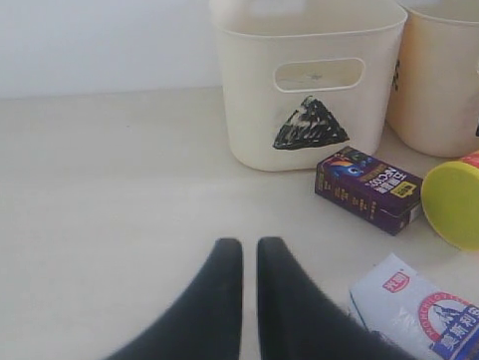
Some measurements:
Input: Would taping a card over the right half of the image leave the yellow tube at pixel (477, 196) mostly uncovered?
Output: no
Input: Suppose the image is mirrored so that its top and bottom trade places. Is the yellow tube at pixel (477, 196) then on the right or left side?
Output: right
